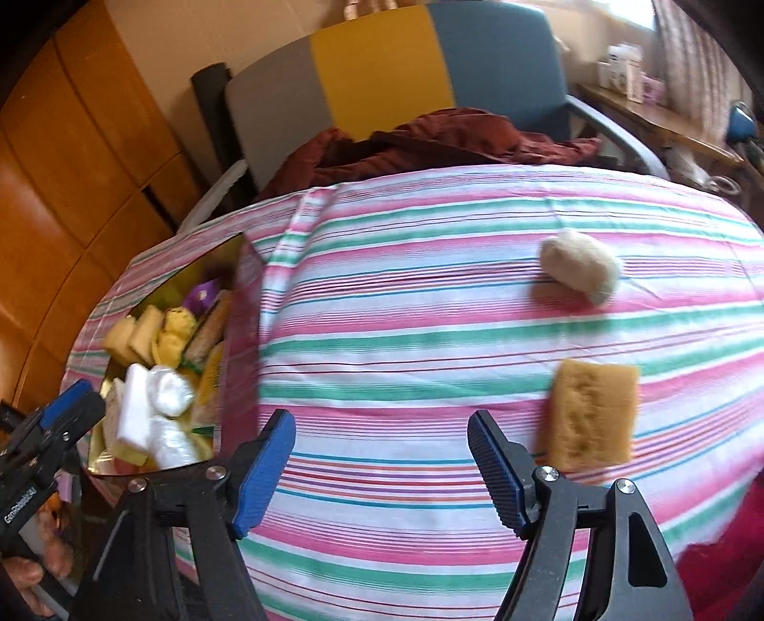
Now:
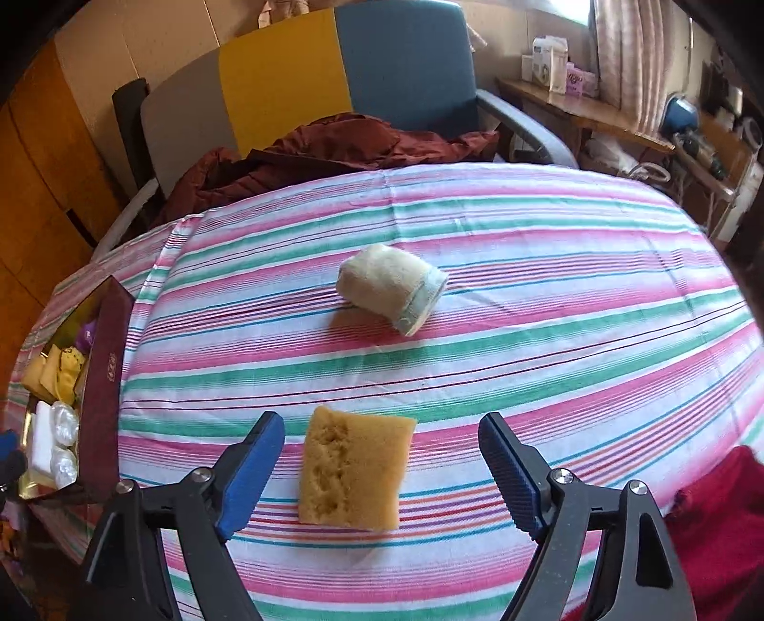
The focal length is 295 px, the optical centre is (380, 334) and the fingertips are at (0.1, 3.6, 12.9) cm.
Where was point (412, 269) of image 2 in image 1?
[605, 253]
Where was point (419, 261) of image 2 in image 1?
[606, 247]
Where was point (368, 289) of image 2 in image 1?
[574, 266]
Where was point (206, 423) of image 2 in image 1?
[410, 386]
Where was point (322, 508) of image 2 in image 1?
[575, 452]
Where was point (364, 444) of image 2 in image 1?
[610, 389]
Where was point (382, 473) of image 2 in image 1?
[624, 414]
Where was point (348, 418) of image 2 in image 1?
[594, 367]
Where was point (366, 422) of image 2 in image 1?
[608, 369]
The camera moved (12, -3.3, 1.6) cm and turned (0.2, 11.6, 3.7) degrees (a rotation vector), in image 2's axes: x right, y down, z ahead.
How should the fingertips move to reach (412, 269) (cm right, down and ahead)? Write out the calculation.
In image 1: (605, 253)
Lens distortion: too large to triangulate
Estimated depth ≈ 20.6 cm
Right of the camera = (x − centre x) × depth / focal length = (412 − 380) × 20.6 / 295 = 2.2 cm
Down from the camera = (y − centre y) × depth / focal length = (269 − 334) × 20.6 / 295 = -4.5 cm
From the fingertips = (right, down, depth) − fingertips = (2.2, -4.5, 20.6) − (0.1, 3.6, 12.9) = (2.1, -8.1, 7.7) cm
Between the fingers? no
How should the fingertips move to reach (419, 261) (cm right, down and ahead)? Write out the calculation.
In image 1: (606, 247)
Lens distortion: too large to triangulate
Estimated depth ≈ 21.3 cm
Right of the camera ≈ 2.9 cm
Down from the camera ≈ -5.4 cm
From the fingertips = (right, down, depth) − fingertips = (2.9, -5.4, 21.3) − (0.1, 3.6, 12.9) = (2.8, -9.0, 8.4) cm
Between the fingers? no
